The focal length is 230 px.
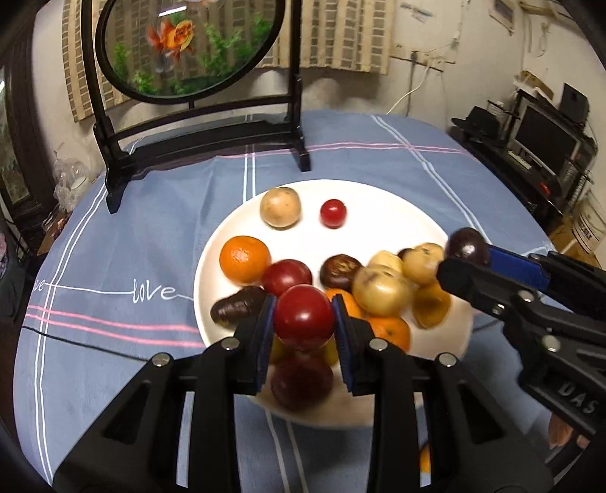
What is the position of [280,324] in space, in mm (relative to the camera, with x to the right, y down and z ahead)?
(-10, 38, 101)

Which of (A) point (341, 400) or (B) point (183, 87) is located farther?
(B) point (183, 87)

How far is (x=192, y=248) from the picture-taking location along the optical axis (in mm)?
238

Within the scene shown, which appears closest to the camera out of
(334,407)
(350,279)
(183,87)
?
(334,407)

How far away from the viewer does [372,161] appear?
365 mm

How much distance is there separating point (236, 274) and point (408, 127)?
0.521 m

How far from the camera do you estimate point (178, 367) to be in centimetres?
6.7

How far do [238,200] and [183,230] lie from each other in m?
0.084

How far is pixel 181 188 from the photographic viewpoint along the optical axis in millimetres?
310

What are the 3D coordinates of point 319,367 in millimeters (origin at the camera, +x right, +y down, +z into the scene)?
(10, 77, 127)

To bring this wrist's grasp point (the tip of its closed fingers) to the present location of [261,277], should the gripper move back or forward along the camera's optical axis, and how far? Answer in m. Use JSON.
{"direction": "forward", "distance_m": 0.058}

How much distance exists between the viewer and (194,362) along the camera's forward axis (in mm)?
71

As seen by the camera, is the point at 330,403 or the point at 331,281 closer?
the point at 330,403

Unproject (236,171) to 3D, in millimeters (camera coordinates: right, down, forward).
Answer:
(-107, -110, 351)

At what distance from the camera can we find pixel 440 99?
0.916 m

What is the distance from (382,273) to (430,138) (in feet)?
1.510

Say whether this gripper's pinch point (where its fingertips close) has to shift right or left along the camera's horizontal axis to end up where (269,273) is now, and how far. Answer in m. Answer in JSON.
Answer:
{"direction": "left", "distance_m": 0.026}

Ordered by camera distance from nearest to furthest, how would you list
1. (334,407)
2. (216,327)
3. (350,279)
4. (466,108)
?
(334,407), (216,327), (350,279), (466,108)

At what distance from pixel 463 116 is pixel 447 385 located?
1512 mm

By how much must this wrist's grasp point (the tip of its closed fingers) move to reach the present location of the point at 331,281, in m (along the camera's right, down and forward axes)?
(0.024, -0.001, 0.062)

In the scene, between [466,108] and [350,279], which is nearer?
[350,279]

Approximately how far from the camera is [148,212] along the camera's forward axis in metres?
0.279

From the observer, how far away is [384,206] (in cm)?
26.4

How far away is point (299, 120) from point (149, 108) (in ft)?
2.864

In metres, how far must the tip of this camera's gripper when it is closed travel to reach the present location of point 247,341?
0.053

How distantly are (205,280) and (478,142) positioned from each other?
1.350m

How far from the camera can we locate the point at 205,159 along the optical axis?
37.1 centimetres
